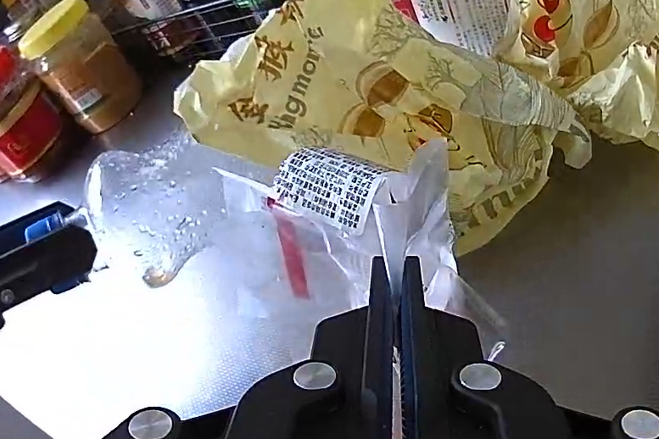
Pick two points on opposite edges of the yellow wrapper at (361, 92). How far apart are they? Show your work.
Physical size ~ 12.2 cm
Opposite edges: (240, 40), (547, 172)
Size in pixels = sqrt((547 - 240)**2 + (172 - 40)**2) = 334 px
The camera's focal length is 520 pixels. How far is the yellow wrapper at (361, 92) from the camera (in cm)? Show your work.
Distance from the camera = focal length * physical size / size in pixels = 520 * 12.2 / 334 = 19.0 cm
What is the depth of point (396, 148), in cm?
18.0
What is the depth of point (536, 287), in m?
0.191
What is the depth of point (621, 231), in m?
0.193
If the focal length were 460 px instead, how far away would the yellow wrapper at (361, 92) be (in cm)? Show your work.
Distance from the camera = focal length * physical size / size in pixels = 460 * 12.2 / 334 = 16.8 cm
